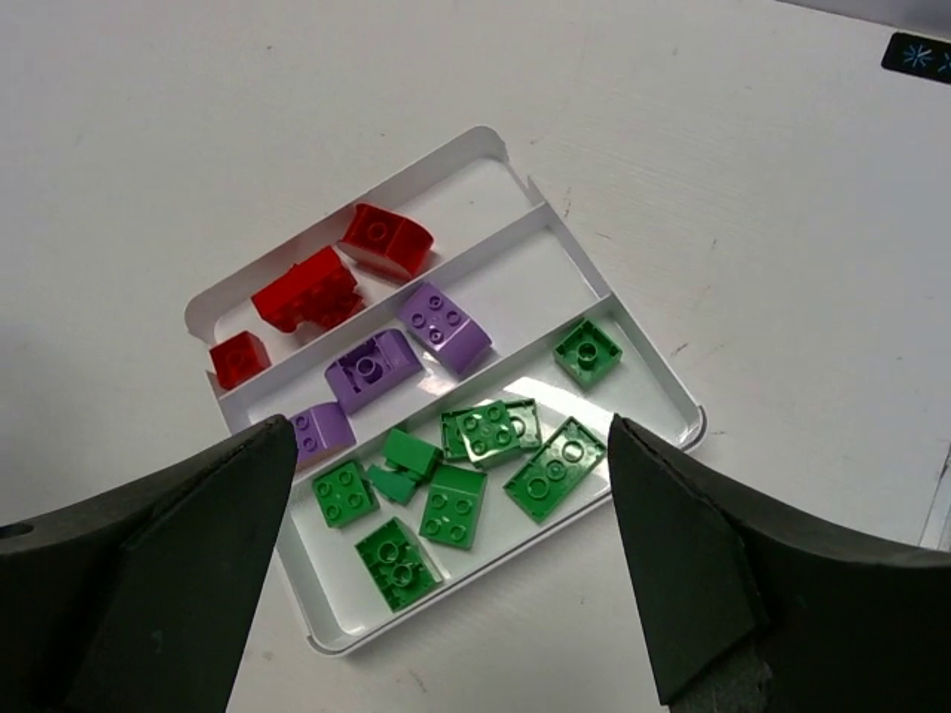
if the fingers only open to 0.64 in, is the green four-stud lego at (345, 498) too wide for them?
Yes
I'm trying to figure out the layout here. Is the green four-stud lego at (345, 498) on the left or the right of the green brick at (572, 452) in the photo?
Left
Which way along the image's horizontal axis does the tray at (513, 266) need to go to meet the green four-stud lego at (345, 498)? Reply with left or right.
Left
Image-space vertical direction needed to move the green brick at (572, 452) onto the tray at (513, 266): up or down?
Up
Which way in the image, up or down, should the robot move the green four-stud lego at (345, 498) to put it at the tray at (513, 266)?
Up
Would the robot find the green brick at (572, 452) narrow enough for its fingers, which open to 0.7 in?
No
